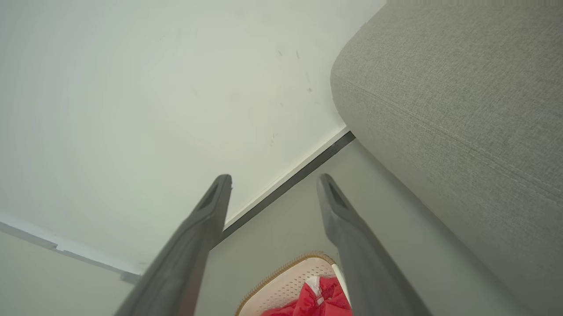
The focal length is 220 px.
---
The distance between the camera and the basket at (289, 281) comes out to 0.501 metres.
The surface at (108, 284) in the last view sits 0.819 metres from the camera.
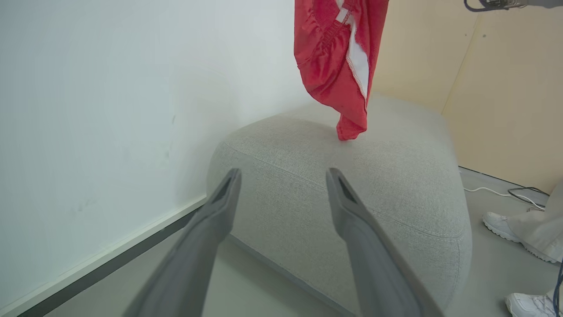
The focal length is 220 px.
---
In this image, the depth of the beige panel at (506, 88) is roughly 1.044 metres.
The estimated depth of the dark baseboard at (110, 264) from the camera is 0.496 metres.
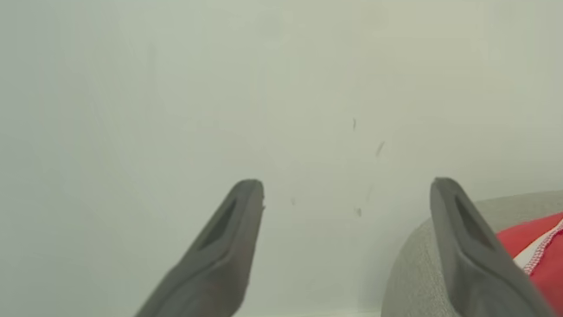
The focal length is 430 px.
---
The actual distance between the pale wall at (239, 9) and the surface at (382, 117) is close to 0.205 metres.
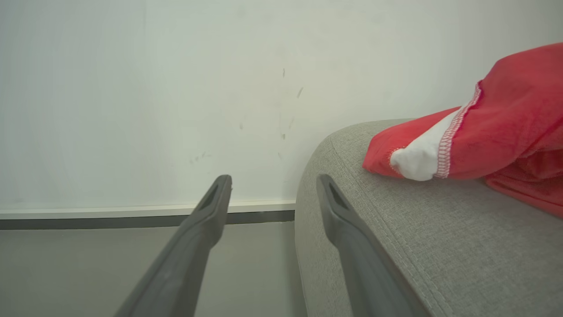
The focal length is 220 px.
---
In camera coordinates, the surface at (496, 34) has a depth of 0.369 metres.
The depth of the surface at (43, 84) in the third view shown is 0.543 metres.
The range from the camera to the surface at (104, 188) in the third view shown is 0.588 metres.
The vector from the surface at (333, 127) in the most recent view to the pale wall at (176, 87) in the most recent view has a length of 0.320 metres.
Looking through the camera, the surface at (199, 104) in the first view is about 0.600 metres away.
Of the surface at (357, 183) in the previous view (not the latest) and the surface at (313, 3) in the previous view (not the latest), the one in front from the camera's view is the surface at (313, 3) in the previous view (not the latest).
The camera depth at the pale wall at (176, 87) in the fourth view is 0.395 metres.
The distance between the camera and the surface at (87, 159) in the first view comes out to 0.639 metres.
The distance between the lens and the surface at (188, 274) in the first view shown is 0.063 metres.
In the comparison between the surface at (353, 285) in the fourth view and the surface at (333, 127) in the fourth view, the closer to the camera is the surface at (353, 285) in the fourth view.
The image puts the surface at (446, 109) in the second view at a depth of 1.206 metres.
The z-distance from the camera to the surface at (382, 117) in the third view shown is 0.516 metres.
